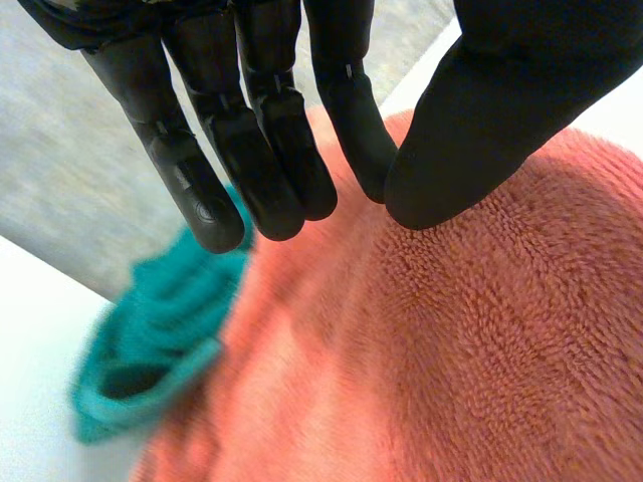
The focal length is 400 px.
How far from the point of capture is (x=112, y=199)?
0.471 metres

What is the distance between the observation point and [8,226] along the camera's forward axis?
450mm

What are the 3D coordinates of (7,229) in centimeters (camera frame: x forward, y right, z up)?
(45.1, -36.3, 1.7)

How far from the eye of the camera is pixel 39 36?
0.418 meters

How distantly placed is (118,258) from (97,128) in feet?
0.513

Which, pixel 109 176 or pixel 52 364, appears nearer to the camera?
pixel 52 364

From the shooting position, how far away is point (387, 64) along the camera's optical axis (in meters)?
0.517

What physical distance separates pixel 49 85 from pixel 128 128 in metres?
0.087

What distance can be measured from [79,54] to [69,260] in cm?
23.6

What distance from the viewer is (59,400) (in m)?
0.325

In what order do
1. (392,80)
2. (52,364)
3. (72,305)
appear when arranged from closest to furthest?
(52,364), (72,305), (392,80)

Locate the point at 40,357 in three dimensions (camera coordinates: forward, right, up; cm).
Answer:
(34.6, -24.9, -10.1)

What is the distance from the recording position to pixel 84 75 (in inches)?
17.15

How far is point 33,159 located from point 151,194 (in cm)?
12.8

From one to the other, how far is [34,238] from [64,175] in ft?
0.274

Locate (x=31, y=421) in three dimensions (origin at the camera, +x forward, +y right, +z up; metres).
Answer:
(0.296, -0.220, -0.134)

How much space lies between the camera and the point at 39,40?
0.419 m

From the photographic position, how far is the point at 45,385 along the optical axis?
328 millimetres

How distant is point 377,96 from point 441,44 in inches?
3.92

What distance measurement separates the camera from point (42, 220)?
45.7 centimetres

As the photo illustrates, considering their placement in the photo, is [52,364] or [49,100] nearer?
[52,364]

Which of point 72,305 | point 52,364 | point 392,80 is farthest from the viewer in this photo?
point 392,80
